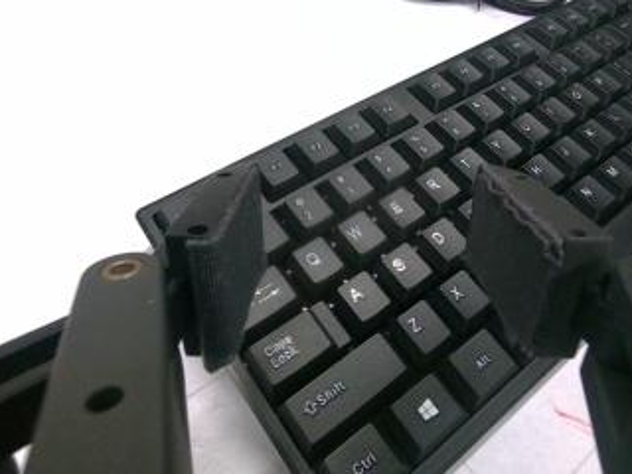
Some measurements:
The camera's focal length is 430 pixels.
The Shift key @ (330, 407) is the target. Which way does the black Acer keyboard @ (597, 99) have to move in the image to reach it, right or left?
Left.
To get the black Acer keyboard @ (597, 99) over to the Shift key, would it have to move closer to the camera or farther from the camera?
Closer.
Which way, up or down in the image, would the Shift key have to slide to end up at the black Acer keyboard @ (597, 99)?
Up.
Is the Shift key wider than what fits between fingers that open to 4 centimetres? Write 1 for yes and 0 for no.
0
